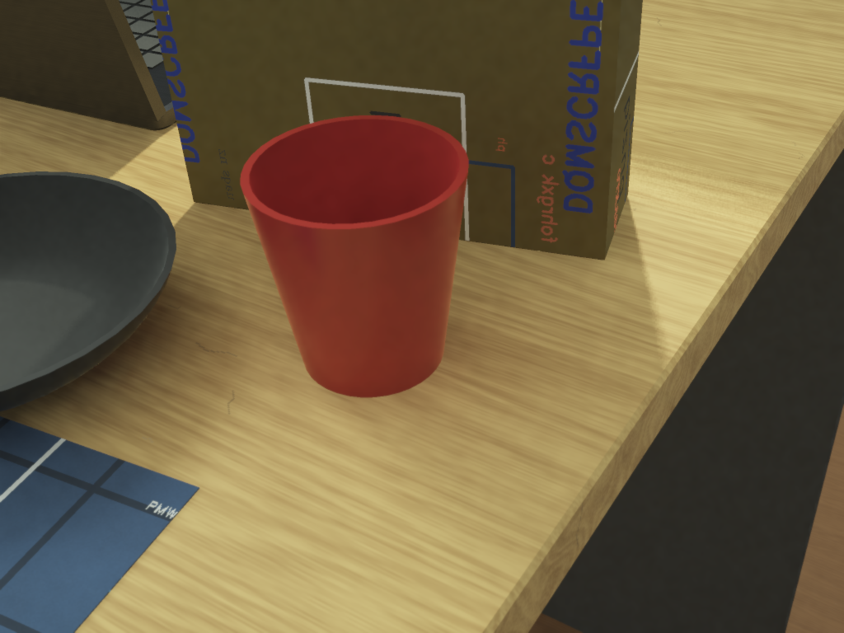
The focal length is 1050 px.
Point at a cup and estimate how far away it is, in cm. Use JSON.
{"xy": [368, 272], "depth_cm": 33.6}
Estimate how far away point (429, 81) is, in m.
0.416
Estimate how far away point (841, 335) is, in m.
0.815
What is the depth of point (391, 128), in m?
0.381
